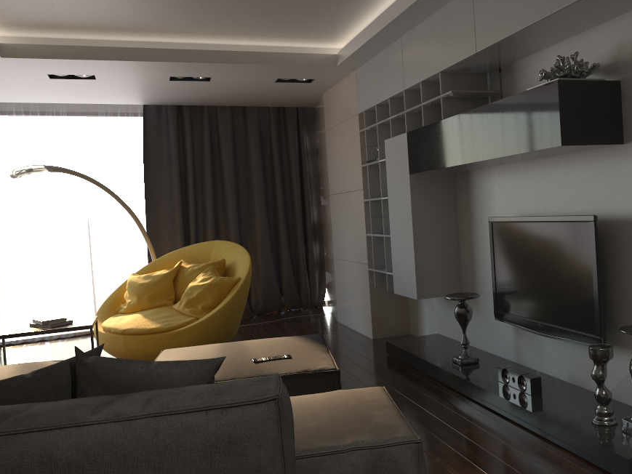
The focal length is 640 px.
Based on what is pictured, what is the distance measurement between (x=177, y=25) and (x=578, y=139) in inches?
129

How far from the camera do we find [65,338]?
7.50 metres

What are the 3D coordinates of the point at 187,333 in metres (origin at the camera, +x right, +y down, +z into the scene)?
(-1.00, 0.76, 5.24)

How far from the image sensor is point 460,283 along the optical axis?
4.94m

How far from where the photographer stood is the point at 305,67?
569cm

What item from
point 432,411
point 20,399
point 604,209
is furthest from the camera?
point 432,411

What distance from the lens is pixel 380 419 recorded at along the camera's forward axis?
8.02 ft

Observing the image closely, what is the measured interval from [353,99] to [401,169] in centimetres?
132

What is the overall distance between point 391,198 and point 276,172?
113 inches

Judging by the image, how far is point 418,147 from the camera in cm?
460

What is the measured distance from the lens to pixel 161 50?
5341mm

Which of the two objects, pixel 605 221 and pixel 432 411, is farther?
pixel 432 411

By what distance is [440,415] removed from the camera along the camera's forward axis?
364 cm

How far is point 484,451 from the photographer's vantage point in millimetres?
3053

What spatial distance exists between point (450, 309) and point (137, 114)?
454cm

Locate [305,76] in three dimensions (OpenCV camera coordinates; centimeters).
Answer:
(-9, -152, 608)

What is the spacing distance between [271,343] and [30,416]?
2079mm

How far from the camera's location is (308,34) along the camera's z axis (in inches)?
210

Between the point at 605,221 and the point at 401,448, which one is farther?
the point at 605,221

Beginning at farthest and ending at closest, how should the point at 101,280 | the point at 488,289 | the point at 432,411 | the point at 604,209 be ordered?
the point at 101,280
the point at 488,289
the point at 432,411
the point at 604,209

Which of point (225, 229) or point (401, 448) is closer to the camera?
point (401, 448)

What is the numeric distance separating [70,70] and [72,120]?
6.78 feet

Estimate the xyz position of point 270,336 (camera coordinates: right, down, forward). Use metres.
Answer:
(-0.45, 1.00, 6.53)
